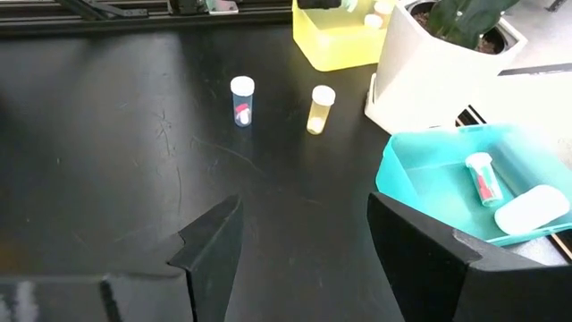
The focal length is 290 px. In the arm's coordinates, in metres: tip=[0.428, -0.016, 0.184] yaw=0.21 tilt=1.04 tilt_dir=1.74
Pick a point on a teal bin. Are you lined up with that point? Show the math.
Teal bin: pixel (465, 189)
Spot straight below the gripper: (280, 312)
Offset right in the image ≈ 0.220 m
Offset up in the image ≈ 0.137 m
Image right, in the arm's axes = (cos(yaw), sin(yaw)) = (cos(0.21), sin(0.21)) = (0.978, 0.208)
Image up, in the arm's axes = (-sin(yaw), cos(yaw)) = (-0.208, 0.978)
Move = offset right × image right + offset up × image up = 0.220 × (0.978, 0.208) + 0.137 × (-0.208, 0.978) = (0.187, 0.180) m
Target = tip + move = (0.428, -0.016) + (0.187, 0.180) = (0.615, 0.164) m
Distance to move = √(0.187² + 0.180²) = 0.260 m
Lined up (within 0.02 m)? 0.260 ≥ 0.02, so no
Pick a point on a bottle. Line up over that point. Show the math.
Bottle: pixel (482, 177)
Spot straight below the gripper: (280, 312)
Offset right in the image ≈ 0.235 m
Offset up in the image ≈ 0.144 m
Image right, in the arm's axes = (cos(yaw), sin(yaw)) = (cos(0.21), sin(0.21)) = (0.978, 0.208)
Image up, in the arm's axes = (-sin(yaw), cos(yaw)) = (-0.208, 0.978)
Move = offset right × image right + offset up × image up = 0.235 × (0.978, 0.208) + 0.144 × (-0.208, 0.978) = (0.200, 0.190) m
Target = tip + move = (0.428, -0.016) + (0.200, 0.190) = (0.628, 0.174) m
Distance to move = √(0.200² + 0.190²) = 0.276 m
Lined up to begin with (within 0.02 m)? 0.276 ≥ 0.02, so no
